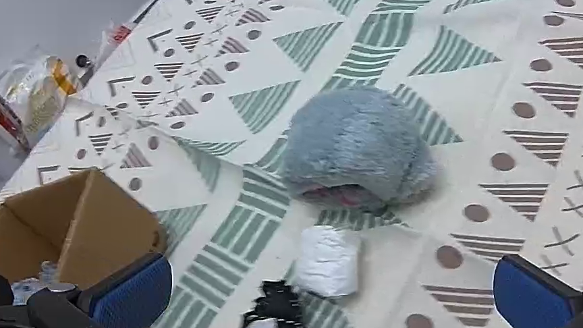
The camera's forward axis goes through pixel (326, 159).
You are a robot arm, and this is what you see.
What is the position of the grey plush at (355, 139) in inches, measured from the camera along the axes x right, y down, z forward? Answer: (0.6, 0.1, 11.7)
